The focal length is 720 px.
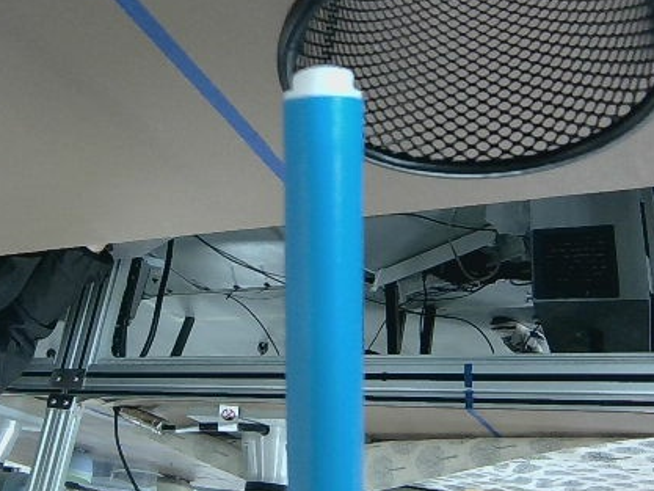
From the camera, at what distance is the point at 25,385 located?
4.281 feet

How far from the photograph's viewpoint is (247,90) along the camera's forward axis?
34.4cm

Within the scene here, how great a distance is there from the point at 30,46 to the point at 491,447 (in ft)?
3.27

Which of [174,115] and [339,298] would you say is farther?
[174,115]

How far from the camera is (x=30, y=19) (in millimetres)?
309

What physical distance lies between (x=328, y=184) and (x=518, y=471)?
4.314 ft

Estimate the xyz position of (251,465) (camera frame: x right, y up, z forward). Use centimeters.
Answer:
(-12.5, -36.0, 120.5)

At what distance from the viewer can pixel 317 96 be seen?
0.395 ft

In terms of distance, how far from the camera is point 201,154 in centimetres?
40.4

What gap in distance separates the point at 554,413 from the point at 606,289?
19.97 inches

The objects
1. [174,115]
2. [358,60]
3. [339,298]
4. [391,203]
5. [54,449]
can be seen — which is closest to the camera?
[339,298]

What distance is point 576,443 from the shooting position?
1.08 meters

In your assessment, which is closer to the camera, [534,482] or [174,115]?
[174,115]

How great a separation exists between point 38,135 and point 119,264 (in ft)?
3.31

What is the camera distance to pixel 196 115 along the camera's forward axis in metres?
0.37

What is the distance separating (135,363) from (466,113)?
1.12 metres

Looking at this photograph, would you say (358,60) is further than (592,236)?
No

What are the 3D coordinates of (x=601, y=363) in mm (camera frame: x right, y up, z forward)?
(339, -145, 944)

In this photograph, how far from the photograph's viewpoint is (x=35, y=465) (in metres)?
1.25

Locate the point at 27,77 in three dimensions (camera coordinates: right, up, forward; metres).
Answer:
(-0.151, 0.085, 0.349)

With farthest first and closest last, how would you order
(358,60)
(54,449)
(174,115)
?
(54,449), (174,115), (358,60)

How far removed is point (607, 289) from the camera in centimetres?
139.5

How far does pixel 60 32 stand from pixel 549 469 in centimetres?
117.9
